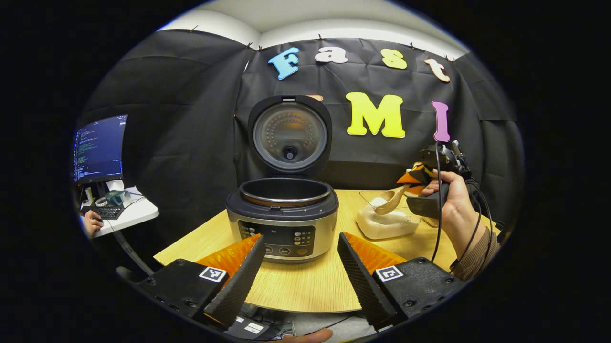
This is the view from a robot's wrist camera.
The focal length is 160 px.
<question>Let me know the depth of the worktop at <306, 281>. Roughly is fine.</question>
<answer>about 20 centimetres</answer>
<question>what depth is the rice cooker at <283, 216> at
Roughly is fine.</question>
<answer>about 21 centimetres</answer>
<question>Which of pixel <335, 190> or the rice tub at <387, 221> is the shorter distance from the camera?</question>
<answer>the rice tub at <387, 221></answer>
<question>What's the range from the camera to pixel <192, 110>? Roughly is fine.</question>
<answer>about 64 centimetres</answer>
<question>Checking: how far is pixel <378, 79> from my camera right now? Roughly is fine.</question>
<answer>about 66 centimetres</answer>
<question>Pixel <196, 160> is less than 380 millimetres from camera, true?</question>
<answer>no</answer>
